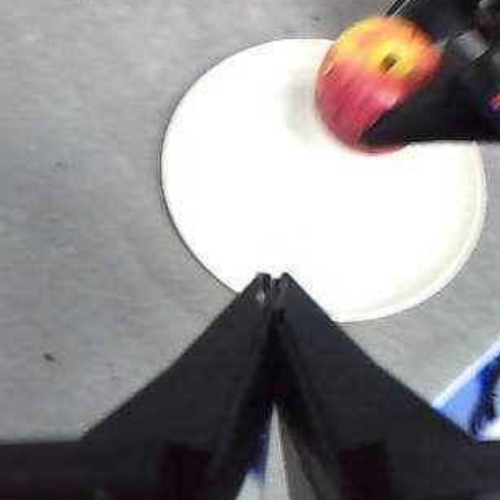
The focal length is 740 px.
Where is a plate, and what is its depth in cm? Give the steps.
Position in the image: (266, 194)
Endpoints: (185, 97), (445, 282)
Apparent size = sqrt((445 - 185)^2 + (282 - 97)^2) = 319 px
Real size ≈ 20.5 cm
Depth = focal length * real size / apparent size = 740 * 20.5 / 319 = 47.6 cm
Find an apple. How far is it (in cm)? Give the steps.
Position in the image: (381, 57)
Endpoints: (343, 142), (401, 18)
Apparent size = sqrt((401 - 343)^2 + (142 - 18)^2) = 137 px
Real size ≈ 7.6 cm
Depth = focal length * real size / apparent size = 740 * 7.6 / 137 = 41.1 cm
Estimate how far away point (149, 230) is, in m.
0.456
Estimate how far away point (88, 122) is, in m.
0.491
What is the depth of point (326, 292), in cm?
43.9
